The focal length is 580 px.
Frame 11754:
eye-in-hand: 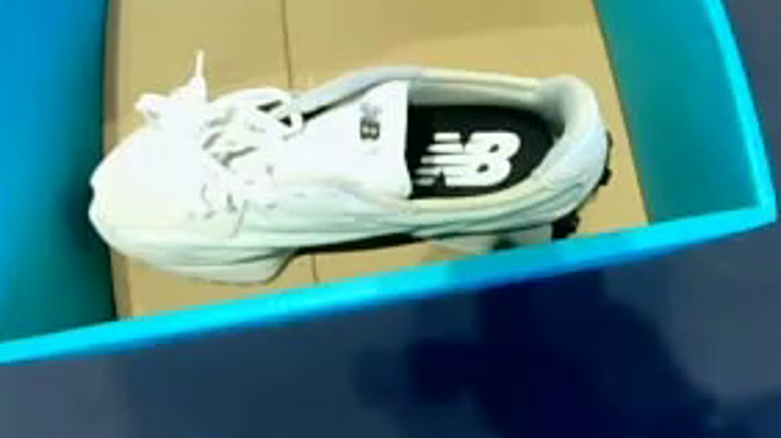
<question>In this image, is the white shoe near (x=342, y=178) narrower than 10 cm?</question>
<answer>yes</answer>
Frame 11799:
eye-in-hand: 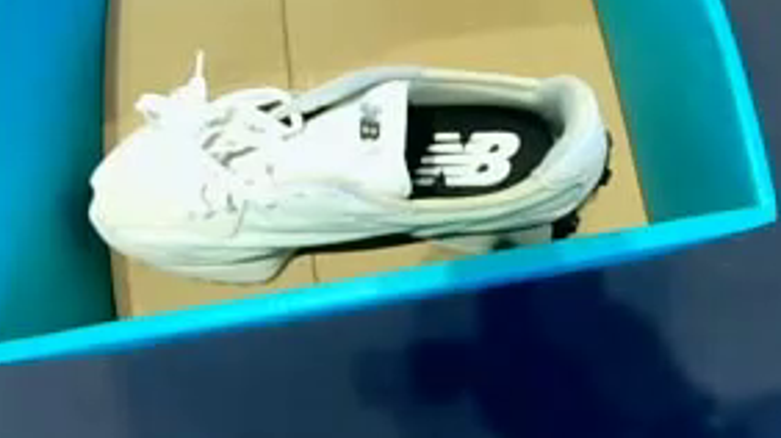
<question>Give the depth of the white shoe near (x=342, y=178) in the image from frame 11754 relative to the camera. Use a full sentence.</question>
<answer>From the lens, the white shoe near (x=342, y=178) in the image from frame 11754 is about 24.4 cm away.</answer>
